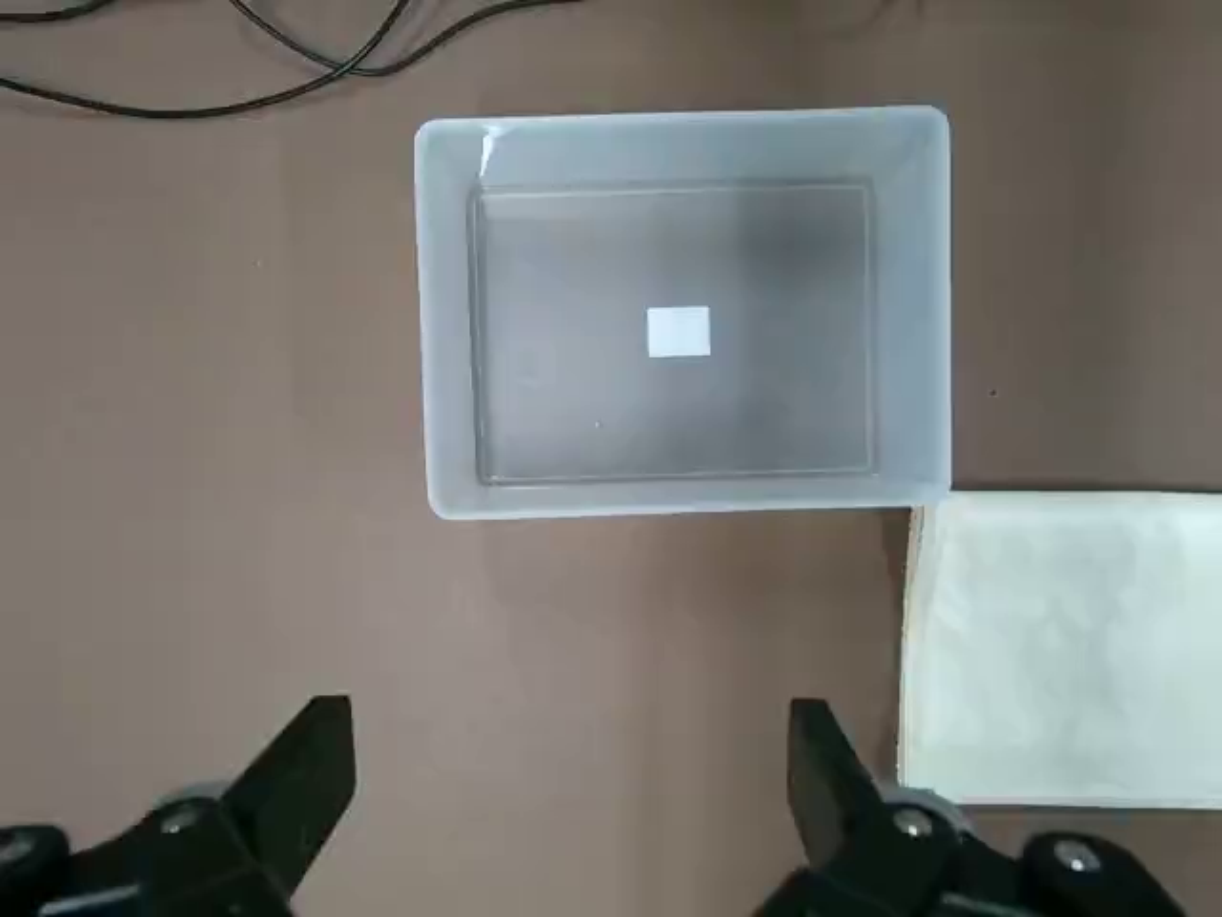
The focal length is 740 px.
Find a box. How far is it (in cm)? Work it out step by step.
Position in the image: (443, 325)
Edge pixels: (420, 321), (950, 305)
Apparent size = √((950 − 420)² + (321 − 305)²) = 530 px
Real size ≈ 32.5 cm
Distance from the camera = focal length × real size / apparent size = 740 × 32.5 / 530 = 45.4 cm
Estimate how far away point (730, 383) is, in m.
0.554
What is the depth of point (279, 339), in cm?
55.0
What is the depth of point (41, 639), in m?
0.562
